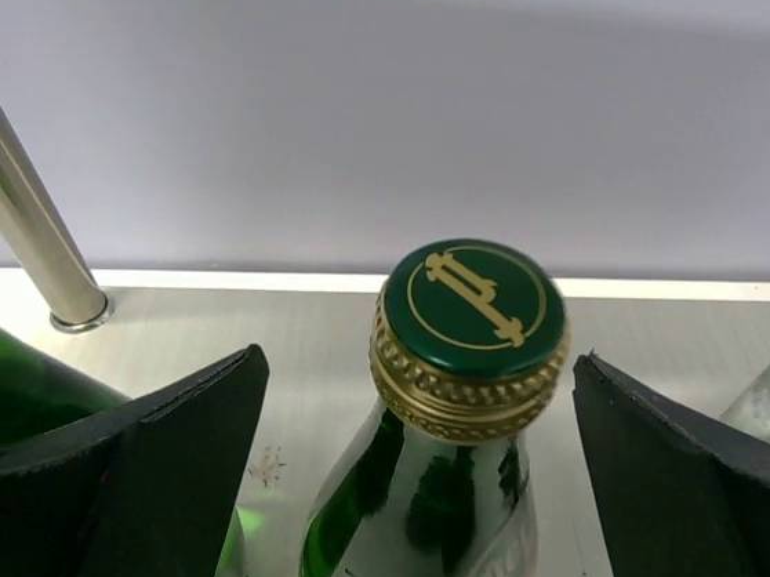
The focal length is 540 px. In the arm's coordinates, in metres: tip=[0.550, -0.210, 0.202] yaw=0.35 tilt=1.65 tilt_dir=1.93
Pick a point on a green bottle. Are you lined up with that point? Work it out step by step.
Green bottle: pixel (449, 441)
Going straight down, the gripper lands at: (393, 527)
Gap right in the image ≈ 0.002 m
Gap up in the image ≈ -0.049 m (measured parallel to the ground, though from here the point appears above the landing spot)
Image right, in the arm's axes = (cos(yaw), sin(yaw)) = (cos(0.35), sin(0.35)) = (0.939, 0.343)
Image up, in the arm's axes = (-sin(yaw), cos(yaw)) = (-0.343, 0.939)
Move = gap right × image right + gap up × image up = 0.002 × (0.939, 0.343) + (-0.049) × (-0.343, 0.939) = (0.019, -0.045) m
Goal = tip + move = (0.550, -0.210) + (0.019, -0.045) = (0.569, -0.255) m
Length of the move = √(0.019² + (-0.045)²) = 0.049 m
Lined up (within 0.02 m)? 0.049 ≥ 0.02, so no
